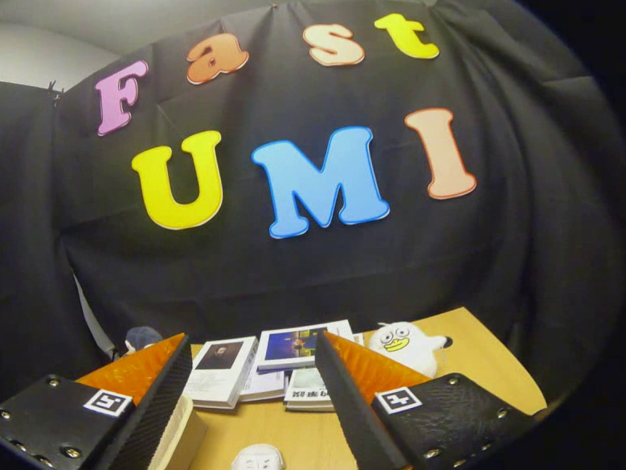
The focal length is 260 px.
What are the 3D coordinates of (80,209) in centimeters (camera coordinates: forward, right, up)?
(77.8, -95.1, 12.4)

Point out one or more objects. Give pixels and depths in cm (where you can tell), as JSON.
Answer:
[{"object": "white duck plush", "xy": [404, 344], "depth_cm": 45.3}, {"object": "table", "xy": [480, 371]}, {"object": "cream box", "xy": [179, 441]}]

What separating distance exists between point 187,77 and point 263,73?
0.943 feet

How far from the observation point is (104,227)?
78.4 cm

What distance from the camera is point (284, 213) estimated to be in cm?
74.9

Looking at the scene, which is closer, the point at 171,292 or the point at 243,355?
the point at 243,355

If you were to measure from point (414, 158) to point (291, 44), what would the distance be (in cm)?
57.5

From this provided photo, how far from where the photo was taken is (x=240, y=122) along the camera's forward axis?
716 mm

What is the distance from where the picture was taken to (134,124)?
0.73 metres

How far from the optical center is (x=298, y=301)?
0.79 meters

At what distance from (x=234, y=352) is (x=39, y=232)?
1.00 m

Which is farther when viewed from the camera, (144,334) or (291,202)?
(291,202)

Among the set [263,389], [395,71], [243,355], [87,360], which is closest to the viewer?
[263,389]

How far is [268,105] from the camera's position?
0.70 m

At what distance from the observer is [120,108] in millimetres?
723

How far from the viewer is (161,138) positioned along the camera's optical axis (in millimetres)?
737

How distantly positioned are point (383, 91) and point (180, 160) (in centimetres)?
69.4

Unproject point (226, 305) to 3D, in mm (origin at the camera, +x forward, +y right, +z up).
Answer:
(807, -278, -269)
